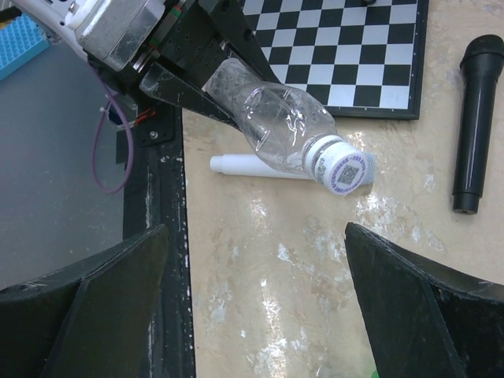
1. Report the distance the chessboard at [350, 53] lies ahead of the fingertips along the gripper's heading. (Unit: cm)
37.5 cm
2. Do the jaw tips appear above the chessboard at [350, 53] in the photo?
No
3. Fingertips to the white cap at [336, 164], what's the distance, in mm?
60 mm
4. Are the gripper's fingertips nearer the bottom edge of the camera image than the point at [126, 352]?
No
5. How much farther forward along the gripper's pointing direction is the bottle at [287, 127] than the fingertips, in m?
0.082 m
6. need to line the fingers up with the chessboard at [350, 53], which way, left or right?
Right
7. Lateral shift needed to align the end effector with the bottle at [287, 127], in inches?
0.8 in to the right
